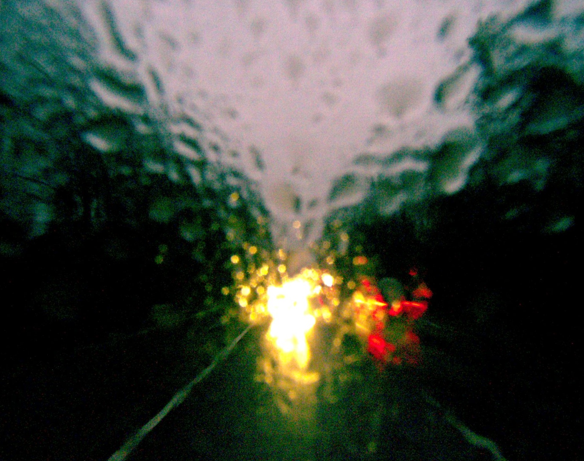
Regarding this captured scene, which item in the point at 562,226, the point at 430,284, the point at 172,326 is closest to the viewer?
the point at 172,326

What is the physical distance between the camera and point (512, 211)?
110 feet

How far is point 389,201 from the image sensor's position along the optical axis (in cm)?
6729

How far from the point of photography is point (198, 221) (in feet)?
124

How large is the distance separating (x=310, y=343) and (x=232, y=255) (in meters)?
44.6

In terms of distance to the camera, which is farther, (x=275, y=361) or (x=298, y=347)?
(x=298, y=347)

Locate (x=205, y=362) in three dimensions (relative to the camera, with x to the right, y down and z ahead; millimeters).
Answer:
(-1923, 2905, 7812)

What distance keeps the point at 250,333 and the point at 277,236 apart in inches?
2536

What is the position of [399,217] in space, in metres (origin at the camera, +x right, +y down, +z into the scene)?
(16.51, -1.82, 57.17)

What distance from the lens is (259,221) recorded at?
57.2 meters

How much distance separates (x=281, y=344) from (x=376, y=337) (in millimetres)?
3122

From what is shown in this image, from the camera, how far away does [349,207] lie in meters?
78.2

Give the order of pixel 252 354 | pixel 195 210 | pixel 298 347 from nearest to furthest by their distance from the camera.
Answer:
1. pixel 252 354
2. pixel 298 347
3. pixel 195 210

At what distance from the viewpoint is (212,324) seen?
1533 cm

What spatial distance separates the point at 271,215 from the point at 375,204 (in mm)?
18845

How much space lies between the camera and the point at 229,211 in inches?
2433

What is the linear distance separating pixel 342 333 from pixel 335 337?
641mm

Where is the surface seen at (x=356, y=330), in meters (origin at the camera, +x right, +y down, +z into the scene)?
(2.22, 3.39, 12.20)

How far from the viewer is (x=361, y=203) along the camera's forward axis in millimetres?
65898

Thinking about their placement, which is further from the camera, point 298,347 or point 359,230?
point 359,230

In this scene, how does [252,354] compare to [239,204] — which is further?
[239,204]

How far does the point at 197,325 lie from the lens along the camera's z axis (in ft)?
49.8

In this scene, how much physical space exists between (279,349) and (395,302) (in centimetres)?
455
